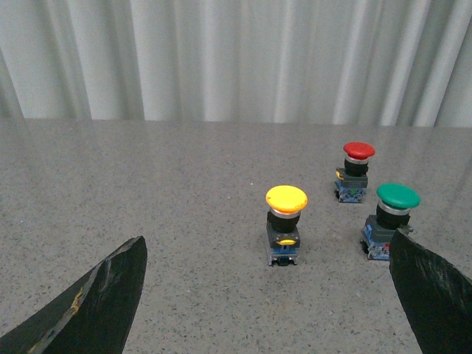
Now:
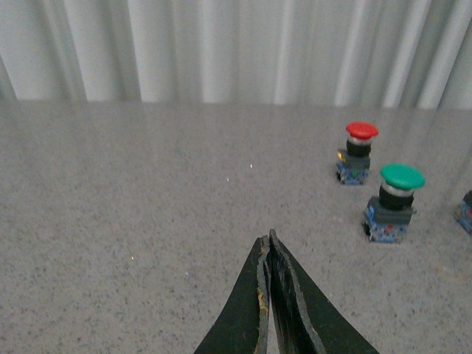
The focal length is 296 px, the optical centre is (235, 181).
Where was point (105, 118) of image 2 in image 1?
[109, 136]
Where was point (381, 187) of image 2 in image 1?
[378, 206]
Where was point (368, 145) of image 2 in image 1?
[365, 164]
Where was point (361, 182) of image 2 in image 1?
[359, 200]
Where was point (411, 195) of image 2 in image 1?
[407, 214]
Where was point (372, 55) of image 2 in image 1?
[369, 76]
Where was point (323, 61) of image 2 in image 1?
[321, 81]
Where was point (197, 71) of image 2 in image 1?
[199, 91]
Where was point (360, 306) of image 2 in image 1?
[359, 324]
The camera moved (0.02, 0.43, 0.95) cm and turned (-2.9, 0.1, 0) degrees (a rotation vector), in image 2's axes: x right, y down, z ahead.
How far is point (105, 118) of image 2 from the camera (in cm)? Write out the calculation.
In image 1: (109, 136)
Lens distortion: small
Without the rotation = (109, 136) rotated by (2.9, -0.1, 0) degrees = (107, 120)
Shift in x = 107 − 105 = 2 px, too small to triangulate
Depth by eye ≈ 58.7 cm
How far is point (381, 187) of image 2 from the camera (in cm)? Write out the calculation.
In image 1: (378, 206)
Lens distortion: small
Without the rotation = (378, 206) rotated by (2.9, -0.1, 0) degrees = (377, 191)
Shift in x = 377 − 381 = -4 px, too small to triangulate
Depth by eye ≈ 28.8 cm
